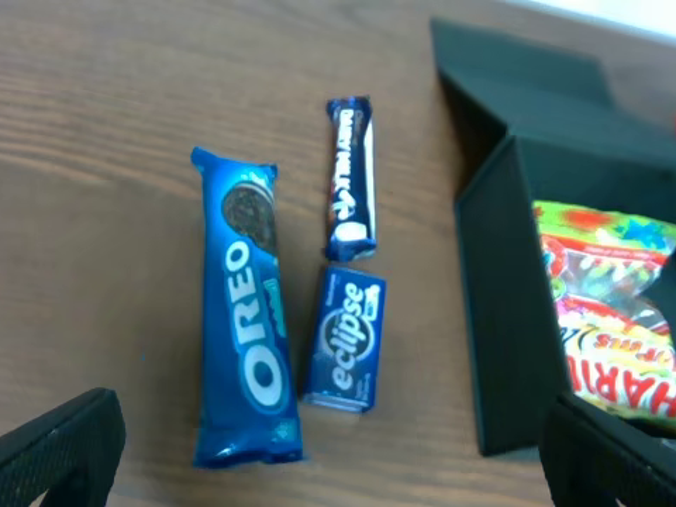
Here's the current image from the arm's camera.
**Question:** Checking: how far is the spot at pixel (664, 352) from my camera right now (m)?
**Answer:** 0.283 m or so.

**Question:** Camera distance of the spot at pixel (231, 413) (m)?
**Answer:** Maybe 0.211 m.

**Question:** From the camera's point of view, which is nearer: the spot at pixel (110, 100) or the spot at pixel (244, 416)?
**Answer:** It looks like the spot at pixel (244, 416) is nearer.

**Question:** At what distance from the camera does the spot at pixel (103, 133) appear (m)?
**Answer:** Close to 0.311 m.

